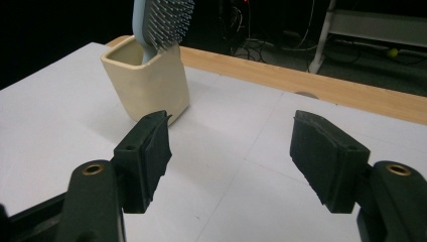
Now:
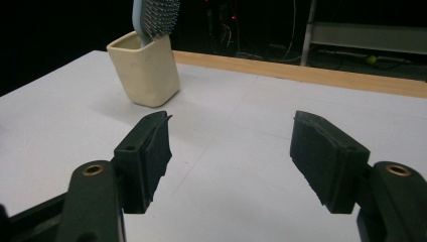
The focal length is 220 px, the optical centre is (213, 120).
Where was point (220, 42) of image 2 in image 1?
[229, 27]
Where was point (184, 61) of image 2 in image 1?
[194, 61]
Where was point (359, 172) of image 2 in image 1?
on the gripper
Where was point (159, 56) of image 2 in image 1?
[166, 72]
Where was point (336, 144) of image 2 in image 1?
on the gripper
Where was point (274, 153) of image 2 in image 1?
[307, 213]
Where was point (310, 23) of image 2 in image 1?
[330, 11]
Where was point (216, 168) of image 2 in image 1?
[234, 230]
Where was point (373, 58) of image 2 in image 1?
[394, 52]
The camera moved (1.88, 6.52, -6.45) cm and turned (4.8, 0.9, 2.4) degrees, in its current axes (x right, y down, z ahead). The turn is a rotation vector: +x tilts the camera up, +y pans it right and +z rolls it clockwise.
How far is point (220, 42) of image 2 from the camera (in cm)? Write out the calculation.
Match in image 1: (229, 27)
Lens distortion: small
Corrected for the turn = (229, 27) rotated by (-4.8, -0.9, -2.4) degrees = (222, 48)
Disparity in y = 48 - 42 = 6 px, too small to triangulate
Depth by eye ~ 191.0 cm
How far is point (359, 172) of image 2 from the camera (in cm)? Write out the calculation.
Match in image 1: it moves with the camera, so can't triangulate
Depth by eye ~ 7.1 cm
